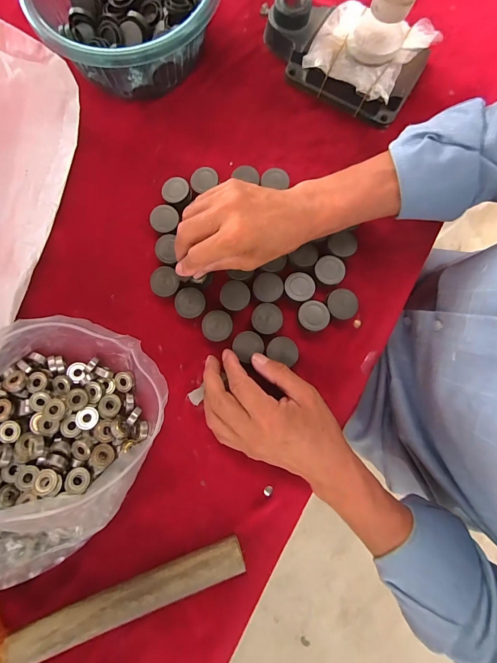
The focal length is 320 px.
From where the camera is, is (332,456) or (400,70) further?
(400,70)

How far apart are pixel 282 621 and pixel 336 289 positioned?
108.4 cm

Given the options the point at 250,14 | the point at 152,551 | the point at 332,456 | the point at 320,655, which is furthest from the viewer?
the point at 320,655

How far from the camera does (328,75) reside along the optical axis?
354 millimetres

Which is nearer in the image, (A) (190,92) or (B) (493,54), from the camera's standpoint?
(A) (190,92)

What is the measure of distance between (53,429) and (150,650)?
0.233 m

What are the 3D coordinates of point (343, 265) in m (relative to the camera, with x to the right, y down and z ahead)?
(0.100, -0.077, 0.358)

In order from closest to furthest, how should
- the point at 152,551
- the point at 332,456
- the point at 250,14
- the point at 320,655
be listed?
1. the point at 332,456
2. the point at 152,551
3. the point at 250,14
4. the point at 320,655

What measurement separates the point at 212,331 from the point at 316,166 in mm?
235

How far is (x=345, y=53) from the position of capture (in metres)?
0.349

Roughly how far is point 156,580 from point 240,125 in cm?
49.6

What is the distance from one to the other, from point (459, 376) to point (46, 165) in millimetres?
492

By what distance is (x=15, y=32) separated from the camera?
0.260 m

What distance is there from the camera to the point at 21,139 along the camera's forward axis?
345mm

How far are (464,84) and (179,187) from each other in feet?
1.273

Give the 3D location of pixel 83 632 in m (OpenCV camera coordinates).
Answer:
(-0.146, 0.254, 0.293)

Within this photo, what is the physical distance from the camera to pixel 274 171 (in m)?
0.357

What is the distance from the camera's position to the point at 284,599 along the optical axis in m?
1.023

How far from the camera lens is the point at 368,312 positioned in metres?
0.367

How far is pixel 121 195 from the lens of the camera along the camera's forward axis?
352 millimetres

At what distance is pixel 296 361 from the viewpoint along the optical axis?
13.73 inches

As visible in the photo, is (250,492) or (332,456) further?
(250,492)

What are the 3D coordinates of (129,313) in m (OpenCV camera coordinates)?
(-0.138, -0.024, 0.348)
